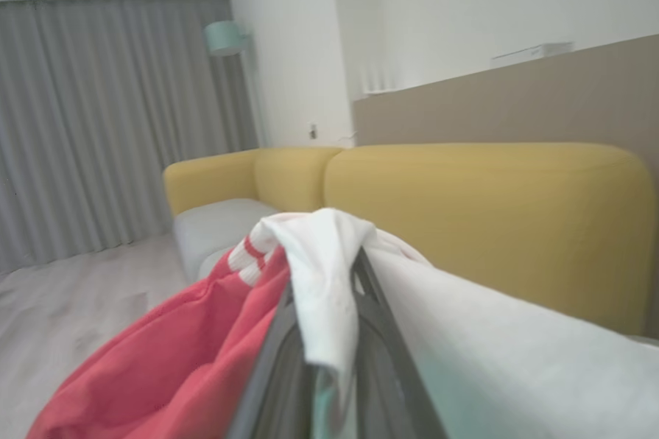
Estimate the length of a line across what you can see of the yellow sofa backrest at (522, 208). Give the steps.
Real size ≈ 103.0 cm
Edges: (348, 150), (652, 251)
Size in the image = √((652 - 348)² + (251 - 150)²) = 320 px
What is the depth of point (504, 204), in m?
0.799
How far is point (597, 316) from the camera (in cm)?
72.7
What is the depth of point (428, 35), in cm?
164.5
